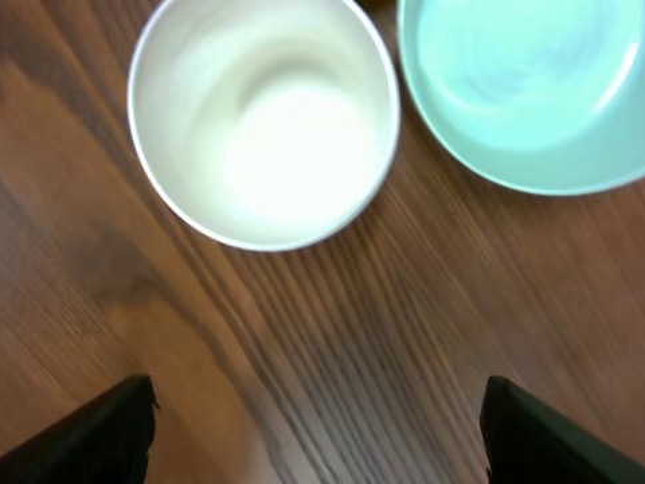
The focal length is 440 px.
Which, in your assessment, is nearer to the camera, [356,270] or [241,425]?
[356,270]

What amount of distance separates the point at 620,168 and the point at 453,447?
6.67 inches

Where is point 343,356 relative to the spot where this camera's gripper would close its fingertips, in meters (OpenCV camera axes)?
(0.012, 0.028, 0.139)

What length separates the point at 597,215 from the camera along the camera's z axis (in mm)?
205

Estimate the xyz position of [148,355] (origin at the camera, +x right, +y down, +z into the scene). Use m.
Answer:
(-0.097, 0.063, 0.242)

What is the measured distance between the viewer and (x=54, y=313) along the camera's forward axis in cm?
23.9

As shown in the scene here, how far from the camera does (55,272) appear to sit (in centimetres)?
23.2

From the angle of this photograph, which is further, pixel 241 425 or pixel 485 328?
pixel 241 425

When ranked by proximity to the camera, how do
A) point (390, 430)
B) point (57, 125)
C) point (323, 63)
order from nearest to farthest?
1. point (323, 63)
2. point (57, 125)
3. point (390, 430)

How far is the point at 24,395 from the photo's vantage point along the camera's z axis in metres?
0.255

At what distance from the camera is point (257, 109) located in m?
0.201

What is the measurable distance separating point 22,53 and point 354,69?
6.15 inches

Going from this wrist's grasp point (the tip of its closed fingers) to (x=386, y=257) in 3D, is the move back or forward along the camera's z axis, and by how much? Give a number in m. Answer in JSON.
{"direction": "forward", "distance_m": 0.122}

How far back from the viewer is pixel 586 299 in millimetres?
217

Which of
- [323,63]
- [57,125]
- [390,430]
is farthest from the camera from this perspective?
[390,430]

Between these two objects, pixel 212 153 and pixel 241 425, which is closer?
pixel 212 153

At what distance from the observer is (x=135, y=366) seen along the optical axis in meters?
0.244

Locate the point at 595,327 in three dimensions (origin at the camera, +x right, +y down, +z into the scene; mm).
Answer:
(139, 43, 220)

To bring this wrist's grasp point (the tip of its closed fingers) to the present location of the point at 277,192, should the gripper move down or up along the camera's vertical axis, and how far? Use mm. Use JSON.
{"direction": "up", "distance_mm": 58}

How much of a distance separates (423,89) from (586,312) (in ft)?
0.454

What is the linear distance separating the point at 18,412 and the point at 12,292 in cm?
7.9

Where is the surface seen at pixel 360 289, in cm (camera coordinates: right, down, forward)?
(1.9, 2.4, 22.3)

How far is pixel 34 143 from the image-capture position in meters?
0.214

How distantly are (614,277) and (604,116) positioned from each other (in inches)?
3.12

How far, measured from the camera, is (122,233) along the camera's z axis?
224 mm

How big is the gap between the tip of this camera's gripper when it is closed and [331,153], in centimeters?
13.3

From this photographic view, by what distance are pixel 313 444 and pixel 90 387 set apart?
0.133m
